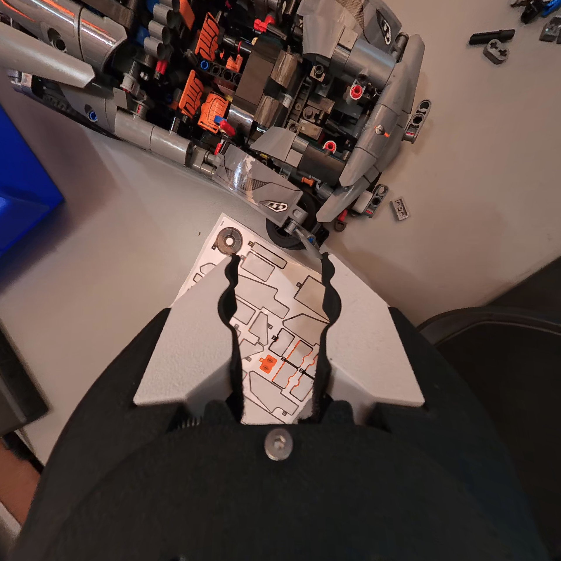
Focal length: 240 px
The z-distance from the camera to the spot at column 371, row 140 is 13.0 cm.
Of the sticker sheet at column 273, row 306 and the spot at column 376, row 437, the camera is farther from the sticker sheet at column 273, row 306.
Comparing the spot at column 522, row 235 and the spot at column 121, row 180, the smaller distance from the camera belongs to the spot at column 522, row 235.
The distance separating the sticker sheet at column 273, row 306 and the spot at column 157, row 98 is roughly 16.6 cm.
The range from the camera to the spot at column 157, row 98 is 15.3 cm.
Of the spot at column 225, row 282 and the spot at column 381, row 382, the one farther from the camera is the spot at column 225, row 282.
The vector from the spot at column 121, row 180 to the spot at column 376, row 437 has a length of 25.1 cm.
